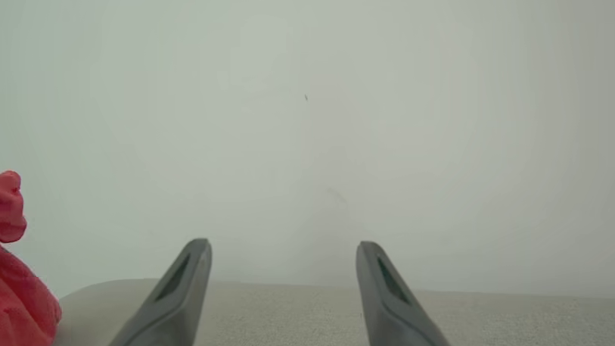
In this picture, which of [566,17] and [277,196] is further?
[277,196]

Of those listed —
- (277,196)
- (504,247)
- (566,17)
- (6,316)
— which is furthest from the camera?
(277,196)

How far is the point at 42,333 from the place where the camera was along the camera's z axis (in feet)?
1.12

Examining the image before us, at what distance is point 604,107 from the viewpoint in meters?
0.45

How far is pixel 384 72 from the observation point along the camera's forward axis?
518 millimetres

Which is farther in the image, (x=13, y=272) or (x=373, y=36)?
(x=373, y=36)

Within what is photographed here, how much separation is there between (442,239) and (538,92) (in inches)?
8.92

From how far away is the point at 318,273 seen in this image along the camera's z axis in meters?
0.63

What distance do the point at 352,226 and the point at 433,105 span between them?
215 mm

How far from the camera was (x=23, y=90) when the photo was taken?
2.465 ft

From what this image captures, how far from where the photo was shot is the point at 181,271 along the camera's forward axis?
0.294 ft

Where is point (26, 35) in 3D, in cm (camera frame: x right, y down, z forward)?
(-55.3, -27.2, 70.3)

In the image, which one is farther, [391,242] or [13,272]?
[391,242]

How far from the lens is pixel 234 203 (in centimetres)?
65.4

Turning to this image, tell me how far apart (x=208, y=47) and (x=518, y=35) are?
1.407 ft

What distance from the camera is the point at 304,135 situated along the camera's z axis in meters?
0.58

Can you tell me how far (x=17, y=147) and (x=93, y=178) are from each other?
232 millimetres

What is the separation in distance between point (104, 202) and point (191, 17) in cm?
43.2

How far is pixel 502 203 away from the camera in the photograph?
20.12 inches

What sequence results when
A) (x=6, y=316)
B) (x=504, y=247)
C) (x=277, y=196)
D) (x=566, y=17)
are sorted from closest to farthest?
(x=6, y=316), (x=566, y=17), (x=504, y=247), (x=277, y=196)

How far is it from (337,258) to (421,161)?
20.9cm

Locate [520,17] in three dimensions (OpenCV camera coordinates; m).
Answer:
(0.247, -0.181, 0.453)

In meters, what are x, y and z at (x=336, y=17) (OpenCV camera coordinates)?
(0.037, -0.209, 0.520)
